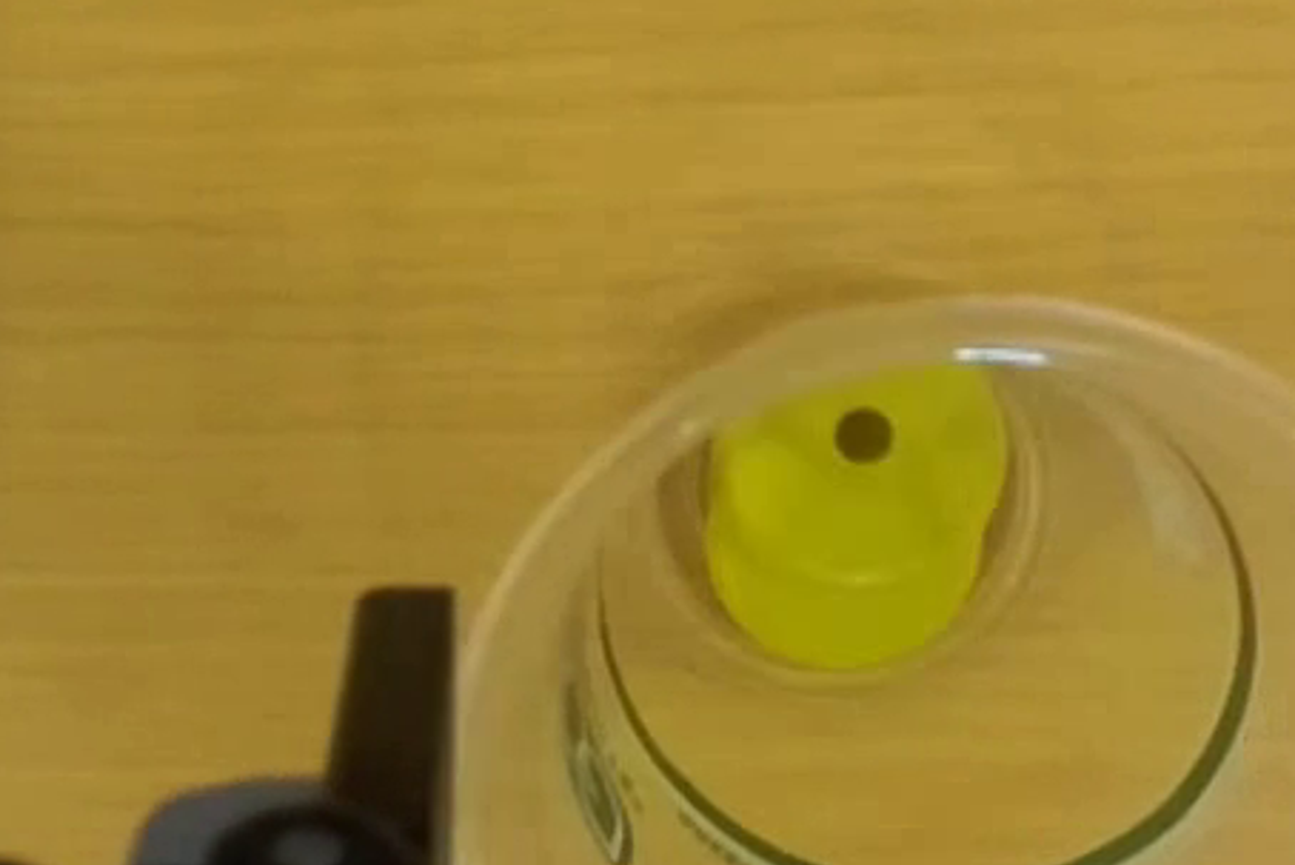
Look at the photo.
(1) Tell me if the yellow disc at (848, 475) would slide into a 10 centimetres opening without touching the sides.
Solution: Yes.
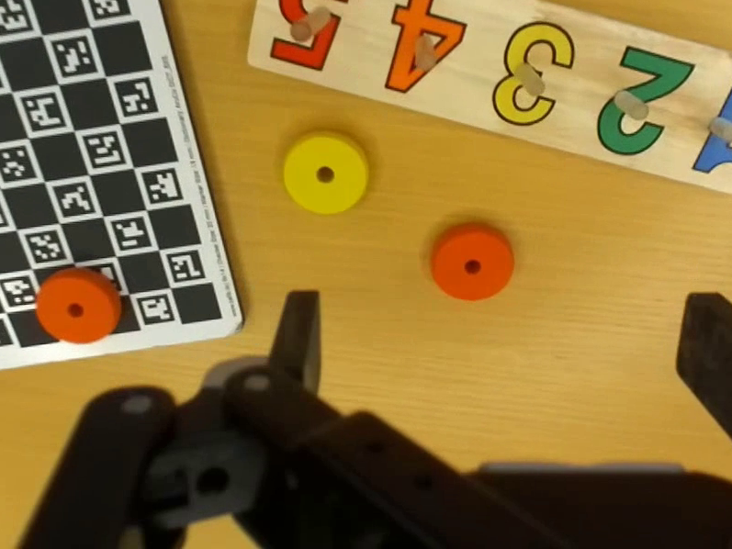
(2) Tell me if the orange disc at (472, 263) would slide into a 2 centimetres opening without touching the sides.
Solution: No.
